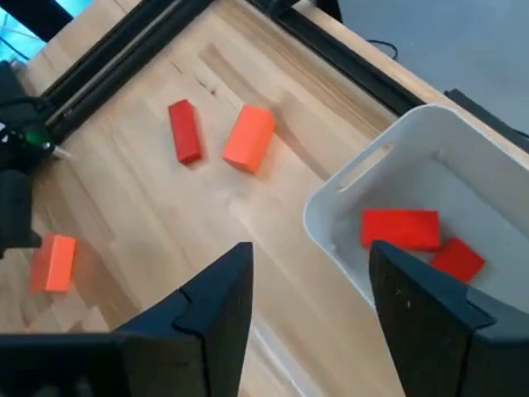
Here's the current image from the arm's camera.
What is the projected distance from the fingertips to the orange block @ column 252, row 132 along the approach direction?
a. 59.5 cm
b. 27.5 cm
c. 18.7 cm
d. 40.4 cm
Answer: b
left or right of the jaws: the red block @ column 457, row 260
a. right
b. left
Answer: a
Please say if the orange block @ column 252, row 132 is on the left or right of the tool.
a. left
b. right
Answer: a
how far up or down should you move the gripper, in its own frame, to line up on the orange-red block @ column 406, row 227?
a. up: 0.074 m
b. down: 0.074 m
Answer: b
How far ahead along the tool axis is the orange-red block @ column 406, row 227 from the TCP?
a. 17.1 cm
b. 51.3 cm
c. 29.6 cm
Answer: a
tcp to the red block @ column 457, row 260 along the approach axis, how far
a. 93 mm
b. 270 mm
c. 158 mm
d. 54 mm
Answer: c
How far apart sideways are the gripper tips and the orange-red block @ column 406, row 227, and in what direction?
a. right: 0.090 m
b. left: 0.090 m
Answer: a
